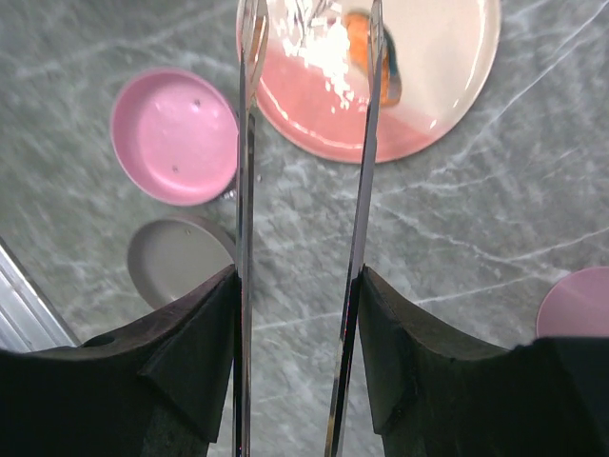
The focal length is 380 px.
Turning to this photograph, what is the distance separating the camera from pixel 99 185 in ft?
1.166

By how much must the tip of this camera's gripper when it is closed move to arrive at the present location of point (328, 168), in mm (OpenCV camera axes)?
(20, -70, 184)

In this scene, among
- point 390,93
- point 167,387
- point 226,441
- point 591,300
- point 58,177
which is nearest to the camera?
point 167,387

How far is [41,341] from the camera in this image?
0.387m

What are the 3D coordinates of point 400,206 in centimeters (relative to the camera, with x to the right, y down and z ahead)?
(7.9, -1.8, 33.3)

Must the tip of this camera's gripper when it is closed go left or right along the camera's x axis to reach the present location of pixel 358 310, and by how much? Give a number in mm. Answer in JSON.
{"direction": "right", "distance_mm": 23}

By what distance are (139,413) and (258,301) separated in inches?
11.85

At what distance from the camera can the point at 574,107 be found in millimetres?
307

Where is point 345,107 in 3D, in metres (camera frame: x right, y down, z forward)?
(0.029, -0.101, 0.316)

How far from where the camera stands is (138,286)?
347mm

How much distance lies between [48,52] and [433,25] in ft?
1.122

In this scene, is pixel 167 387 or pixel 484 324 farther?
pixel 484 324

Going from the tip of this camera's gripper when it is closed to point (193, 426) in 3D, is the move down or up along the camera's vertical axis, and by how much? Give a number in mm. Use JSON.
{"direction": "down", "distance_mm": 29}

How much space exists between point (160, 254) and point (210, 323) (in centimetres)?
28.4

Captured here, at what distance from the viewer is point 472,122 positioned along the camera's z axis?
316 mm

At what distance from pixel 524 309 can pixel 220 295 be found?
32.2 centimetres

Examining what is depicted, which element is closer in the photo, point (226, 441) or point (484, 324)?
point (484, 324)

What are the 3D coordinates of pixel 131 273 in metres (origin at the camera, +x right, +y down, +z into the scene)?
(-0.165, 0.043, 0.341)

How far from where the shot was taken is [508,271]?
33.5cm

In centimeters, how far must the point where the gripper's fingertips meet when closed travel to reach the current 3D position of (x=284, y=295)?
21.4

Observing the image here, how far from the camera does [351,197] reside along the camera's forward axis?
336mm

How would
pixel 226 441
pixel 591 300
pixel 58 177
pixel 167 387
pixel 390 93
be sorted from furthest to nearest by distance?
pixel 226 441 > pixel 58 177 > pixel 591 300 > pixel 390 93 > pixel 167 387

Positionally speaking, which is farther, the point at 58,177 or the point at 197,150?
the point at 58,177

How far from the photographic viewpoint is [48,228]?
0.368 m

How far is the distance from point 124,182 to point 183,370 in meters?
0.318

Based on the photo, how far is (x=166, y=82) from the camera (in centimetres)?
30.6

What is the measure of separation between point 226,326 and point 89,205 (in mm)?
310
